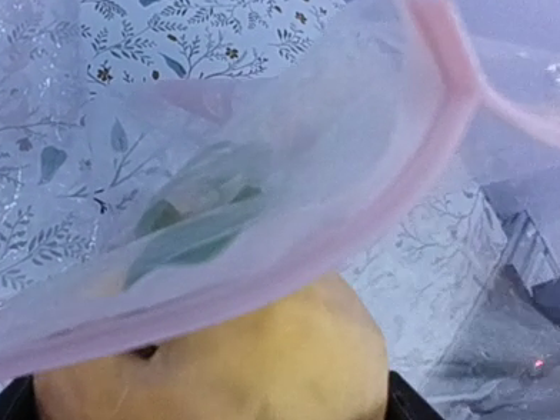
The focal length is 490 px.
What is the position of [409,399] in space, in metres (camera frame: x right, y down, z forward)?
(0.026, 0.037, 0.088)

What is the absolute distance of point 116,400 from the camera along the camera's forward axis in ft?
0.244

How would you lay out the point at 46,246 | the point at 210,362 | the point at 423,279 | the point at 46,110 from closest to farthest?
1. the point at 210,362
2. the point at 46,246
3. the point at 46,110
4. the point at 423,279

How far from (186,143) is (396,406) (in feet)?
1.118

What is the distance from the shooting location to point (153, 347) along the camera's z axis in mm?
77

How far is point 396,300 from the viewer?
17.82 inches

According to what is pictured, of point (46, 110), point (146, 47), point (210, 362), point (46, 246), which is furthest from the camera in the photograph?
point (146, 47)

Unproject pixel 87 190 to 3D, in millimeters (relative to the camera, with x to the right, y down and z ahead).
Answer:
(-142, -13, 341)

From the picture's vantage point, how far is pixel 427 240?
49.3 centimetres

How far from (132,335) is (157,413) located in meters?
0.015

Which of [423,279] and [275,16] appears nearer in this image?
[423,279]

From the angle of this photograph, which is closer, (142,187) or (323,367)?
(323,367)

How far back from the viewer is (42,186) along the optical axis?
323mm

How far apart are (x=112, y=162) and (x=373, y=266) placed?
251 millimetres

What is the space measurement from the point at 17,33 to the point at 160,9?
14.6 centimetres

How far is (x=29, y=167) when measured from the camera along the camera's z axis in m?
0.321

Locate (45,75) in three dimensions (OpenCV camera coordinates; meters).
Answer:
(-0.188, -0.107, 0.349)

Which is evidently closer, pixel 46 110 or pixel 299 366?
pixel 299 366

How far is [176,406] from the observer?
73mm

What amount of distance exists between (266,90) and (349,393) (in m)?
0.409

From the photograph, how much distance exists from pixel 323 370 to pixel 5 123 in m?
0.332

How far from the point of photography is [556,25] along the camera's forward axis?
0.499 m

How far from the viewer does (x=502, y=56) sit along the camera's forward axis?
1.793ft
